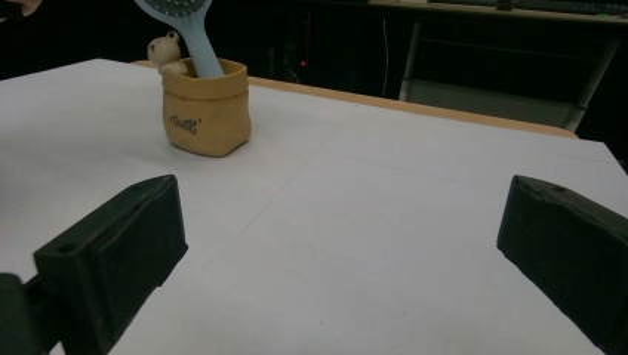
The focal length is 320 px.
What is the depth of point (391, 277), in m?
0.194
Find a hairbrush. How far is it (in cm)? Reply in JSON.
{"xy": [185, 19], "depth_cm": 27.2}
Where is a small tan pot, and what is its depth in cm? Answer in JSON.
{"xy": [206, 102], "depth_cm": 27.9}
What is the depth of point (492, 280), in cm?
19.3
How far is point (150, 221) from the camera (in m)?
0.071
